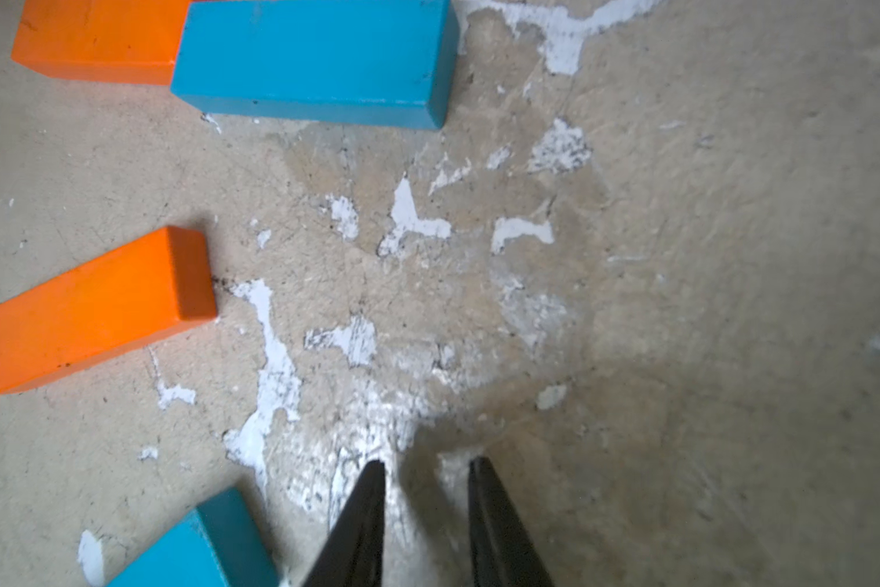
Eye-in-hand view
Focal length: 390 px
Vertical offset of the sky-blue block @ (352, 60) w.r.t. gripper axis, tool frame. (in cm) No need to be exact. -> 9 up
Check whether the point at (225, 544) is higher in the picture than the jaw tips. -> no
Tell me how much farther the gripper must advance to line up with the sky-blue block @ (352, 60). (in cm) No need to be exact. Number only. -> 6
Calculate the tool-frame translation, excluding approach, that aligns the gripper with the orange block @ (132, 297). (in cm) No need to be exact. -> 9 to the left, 2 up
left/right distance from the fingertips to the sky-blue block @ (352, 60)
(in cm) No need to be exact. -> 2 to the left
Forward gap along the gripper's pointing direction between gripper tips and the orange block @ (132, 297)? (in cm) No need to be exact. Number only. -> 4
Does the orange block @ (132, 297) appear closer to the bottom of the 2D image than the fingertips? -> no
